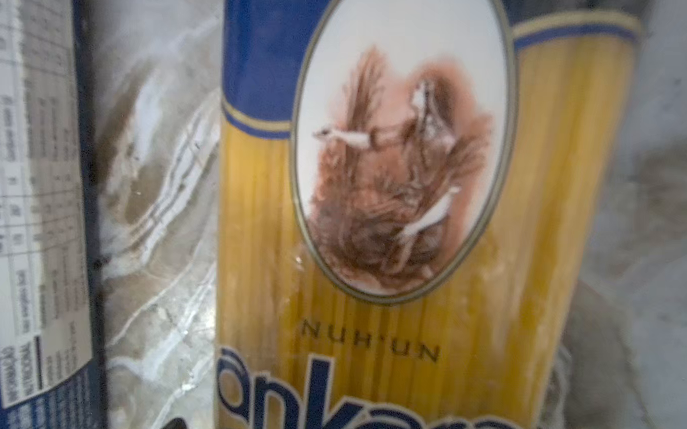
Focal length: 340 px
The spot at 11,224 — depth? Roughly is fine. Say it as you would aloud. eight centimetres
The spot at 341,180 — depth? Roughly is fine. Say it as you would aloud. six centimetres
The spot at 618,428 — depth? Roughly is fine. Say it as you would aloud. nine centimetres
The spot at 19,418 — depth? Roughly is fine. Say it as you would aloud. nine centimetres
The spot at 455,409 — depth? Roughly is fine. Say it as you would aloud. six centimetres
